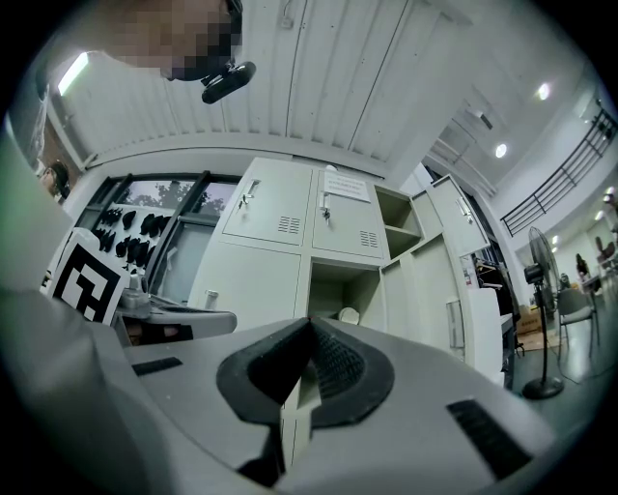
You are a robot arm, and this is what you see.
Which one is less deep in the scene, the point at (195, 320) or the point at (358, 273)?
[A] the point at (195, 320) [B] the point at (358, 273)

[A]

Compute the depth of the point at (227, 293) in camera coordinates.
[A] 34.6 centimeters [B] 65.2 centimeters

[A]

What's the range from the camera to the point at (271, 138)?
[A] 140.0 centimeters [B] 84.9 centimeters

[A]

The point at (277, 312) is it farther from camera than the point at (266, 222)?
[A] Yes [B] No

[B]

